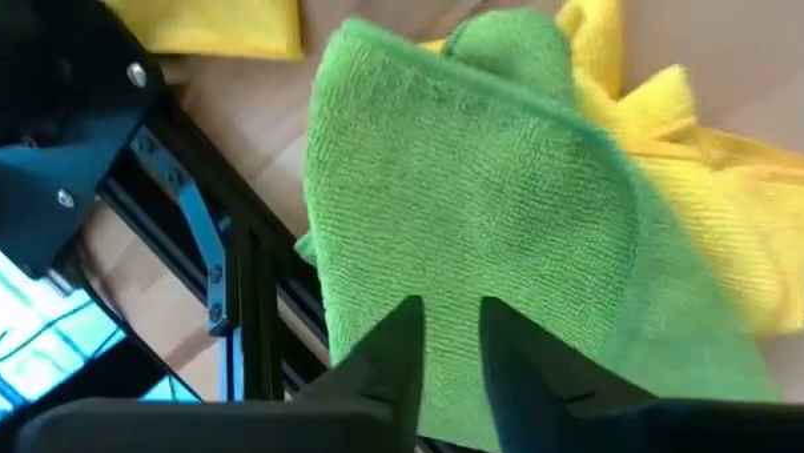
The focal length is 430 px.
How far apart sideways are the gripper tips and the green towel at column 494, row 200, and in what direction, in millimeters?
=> Right: 13 mm
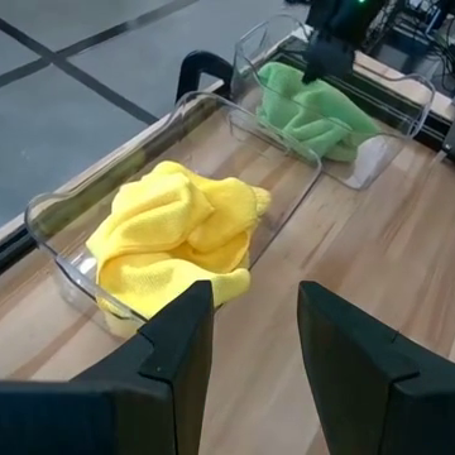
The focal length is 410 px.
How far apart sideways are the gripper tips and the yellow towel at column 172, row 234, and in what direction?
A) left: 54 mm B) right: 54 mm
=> A
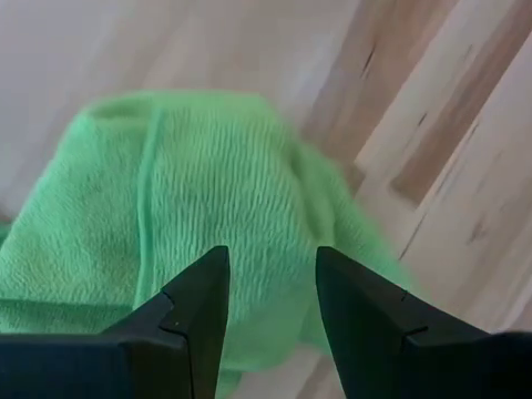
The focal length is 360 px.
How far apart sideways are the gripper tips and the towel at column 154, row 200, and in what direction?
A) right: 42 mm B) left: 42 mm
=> B
